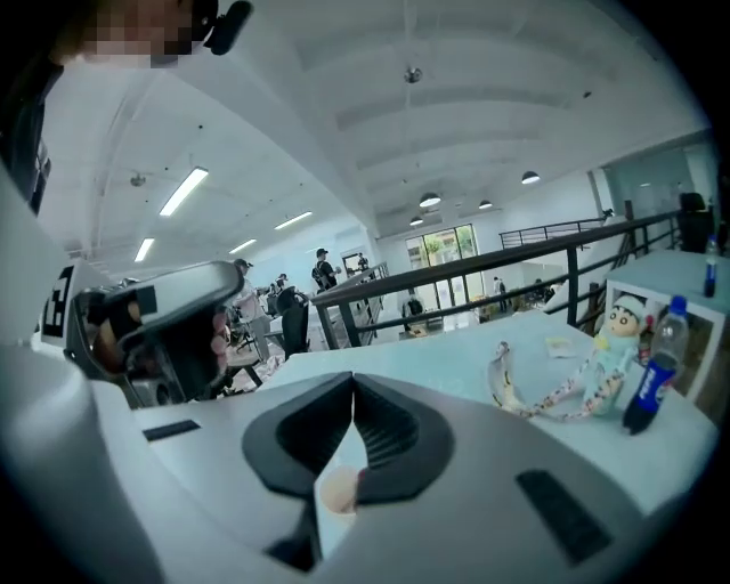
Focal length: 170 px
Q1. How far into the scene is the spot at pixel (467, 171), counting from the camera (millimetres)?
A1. Depth: 4600 millimetres.

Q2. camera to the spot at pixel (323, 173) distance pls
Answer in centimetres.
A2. Its depth is about 159.0 centimetres.

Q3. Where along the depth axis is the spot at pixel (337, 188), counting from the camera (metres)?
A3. The spot at pixel (337, 188) sits about 2.027 metres away.

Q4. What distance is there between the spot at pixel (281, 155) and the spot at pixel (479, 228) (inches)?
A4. Close to 274.6 inches.

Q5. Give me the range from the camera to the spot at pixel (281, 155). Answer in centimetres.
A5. Roughly 270.1 centimetres from the viewpoint.

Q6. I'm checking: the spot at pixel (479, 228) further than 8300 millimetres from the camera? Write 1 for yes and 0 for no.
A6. 0

